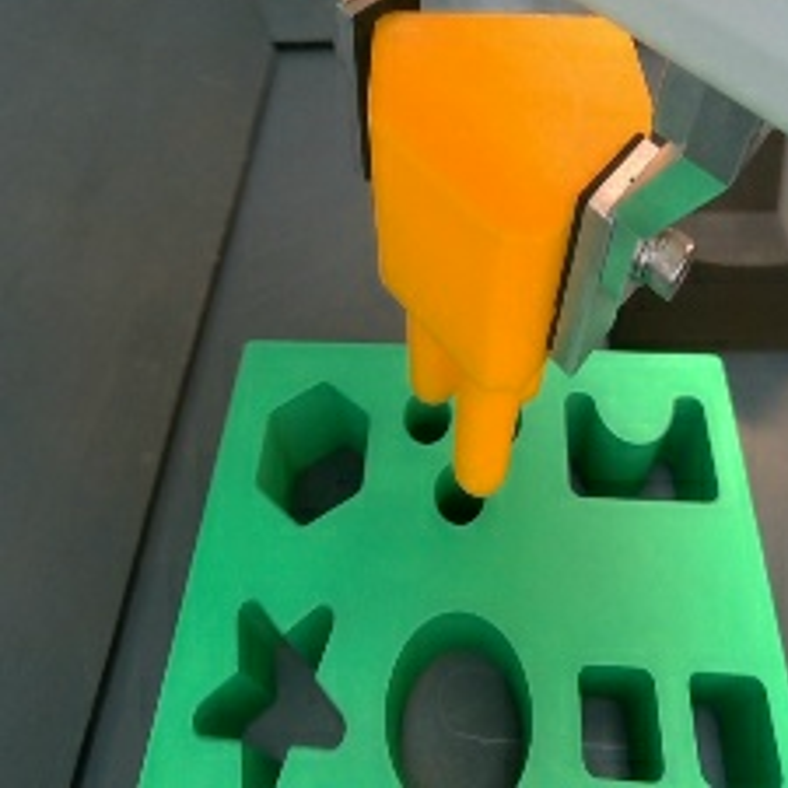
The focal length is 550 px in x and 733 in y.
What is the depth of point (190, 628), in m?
0.21
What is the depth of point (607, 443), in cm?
24.6
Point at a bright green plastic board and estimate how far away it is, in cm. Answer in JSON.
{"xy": [583, 586], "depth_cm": 21.1}
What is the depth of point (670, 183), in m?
0.10
